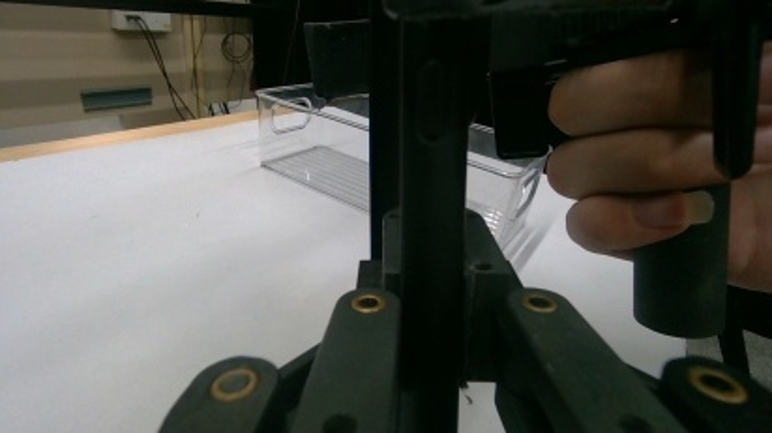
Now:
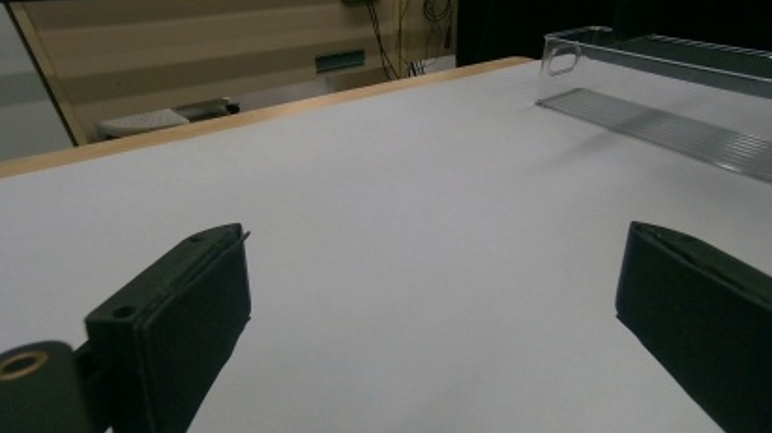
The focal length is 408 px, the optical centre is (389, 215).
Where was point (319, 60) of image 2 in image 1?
[88, 97]
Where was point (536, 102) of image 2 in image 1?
[262, 162]
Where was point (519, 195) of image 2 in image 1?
[166, 301]
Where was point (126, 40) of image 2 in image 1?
out of view
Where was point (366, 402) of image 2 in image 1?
out of view
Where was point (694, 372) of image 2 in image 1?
on the gripper
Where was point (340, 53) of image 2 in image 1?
[116, 90]
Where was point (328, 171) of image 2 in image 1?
out of view
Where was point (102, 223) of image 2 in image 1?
out of view
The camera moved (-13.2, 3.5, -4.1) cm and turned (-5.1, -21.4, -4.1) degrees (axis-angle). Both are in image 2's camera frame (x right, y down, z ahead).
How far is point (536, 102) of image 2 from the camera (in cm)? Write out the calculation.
Match in image 1: (262, 162)
Lens distortion: small
Without the rotation = (262, 162) rotated by (5.1, 21.4, 4.1) degrees = (423, 124)
Disparity in x = 423 - 536 = -113 px
Pixels from centre = 423 - 389 = 34 px
Depth = (focal length × move right - pixels from centre × move ahead) / disparity = (408 × (-13.2) - 34 × (-4.1)) / (-113) = (-5385.6 - (-139.4)) / (-113) = -5246.2 / (-113) = 46.4 cm
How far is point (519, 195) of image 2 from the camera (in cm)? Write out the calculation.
Match in image 1: (166, 301)
Lens distortion: small
Without the rotation = (166, 301) rotated by (5.1, 21.4, 4.1) degrees = (335, 247)
Disparity in x = 335 - 519 = -184 px
Pixels from centre = 335 - 389 = -54 px
Depth = (focal length × move right - pixels from centre × move ahead) / disparity = (408 × (-13.2) - (-54) × (-4.1)) / (-184) = (-5385.6 - 221.4) / (-184) = -5607 / (-184) = 30.5 cm
